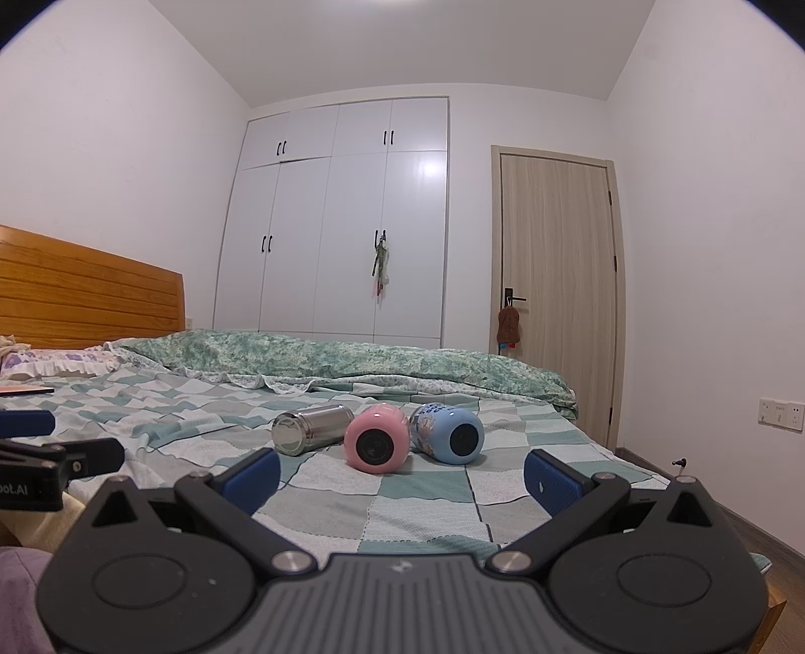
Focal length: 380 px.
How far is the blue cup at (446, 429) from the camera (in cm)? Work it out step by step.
Real size: about 7.8 cm
Edge pixels: (440, 460), (451, 406)
Apparent size = sqrt((451 - 440)^2 + (460 - 406)^2) = 55 px
Distance from the camera = focal length * real size / apparent size = 380 * 7.8 / 55 = 53.9 cm
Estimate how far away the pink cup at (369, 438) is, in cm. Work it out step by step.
Real size: about 8.1 cm
Edge pixels: (344, 438), (409, 438)
Apparent size = 409 - 344 = 65 px
Distance from the camera = focal length * real size / apparent size = 380 * 8.1 / 65 = 47.4 cm
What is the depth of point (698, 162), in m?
1.215
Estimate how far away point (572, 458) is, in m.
0.470
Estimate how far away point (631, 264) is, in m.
2.161
